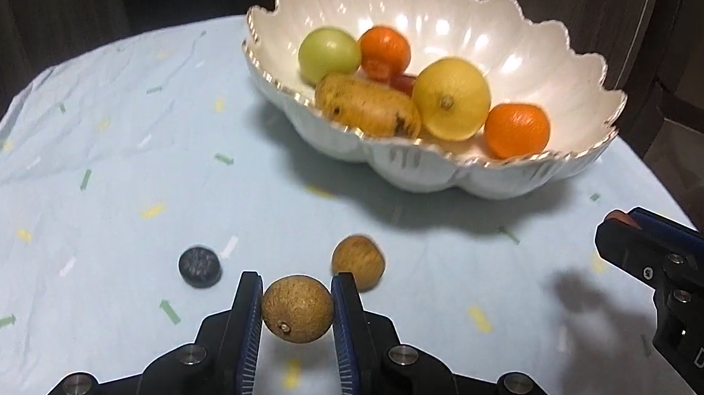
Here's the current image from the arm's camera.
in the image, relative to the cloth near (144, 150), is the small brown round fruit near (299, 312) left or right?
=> right
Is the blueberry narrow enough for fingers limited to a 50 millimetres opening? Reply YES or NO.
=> YES
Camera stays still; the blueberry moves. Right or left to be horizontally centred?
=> right
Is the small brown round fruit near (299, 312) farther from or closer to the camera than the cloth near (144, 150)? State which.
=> closer
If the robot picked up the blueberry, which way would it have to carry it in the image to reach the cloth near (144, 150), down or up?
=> up
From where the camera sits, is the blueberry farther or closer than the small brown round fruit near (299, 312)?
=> farther
